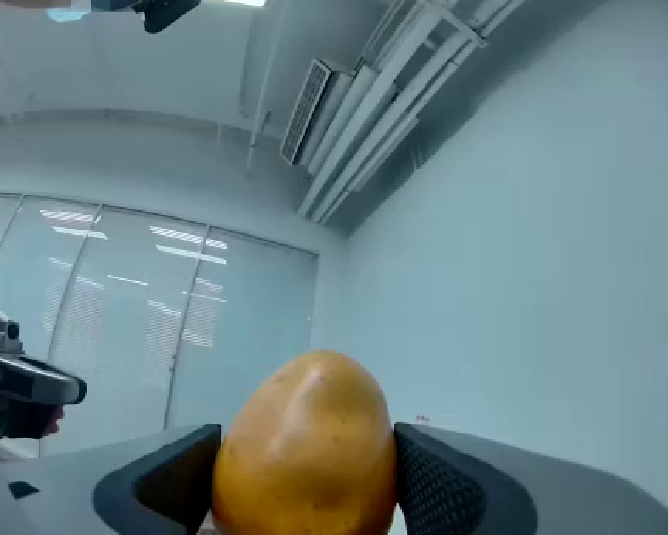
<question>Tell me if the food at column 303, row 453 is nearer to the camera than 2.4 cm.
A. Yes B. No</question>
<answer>B.</answer>
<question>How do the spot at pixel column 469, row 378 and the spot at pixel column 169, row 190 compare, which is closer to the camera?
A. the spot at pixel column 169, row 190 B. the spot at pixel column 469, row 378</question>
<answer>B.</answer>
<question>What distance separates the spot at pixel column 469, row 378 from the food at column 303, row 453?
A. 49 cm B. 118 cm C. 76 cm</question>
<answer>B.</answer>
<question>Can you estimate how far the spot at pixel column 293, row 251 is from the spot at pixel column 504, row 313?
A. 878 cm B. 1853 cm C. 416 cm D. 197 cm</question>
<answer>D.</answer>
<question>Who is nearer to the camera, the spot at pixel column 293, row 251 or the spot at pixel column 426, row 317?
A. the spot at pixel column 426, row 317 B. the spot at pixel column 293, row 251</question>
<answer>A.</answer>
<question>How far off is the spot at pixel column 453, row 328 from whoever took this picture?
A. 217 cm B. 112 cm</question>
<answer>B.</answer>
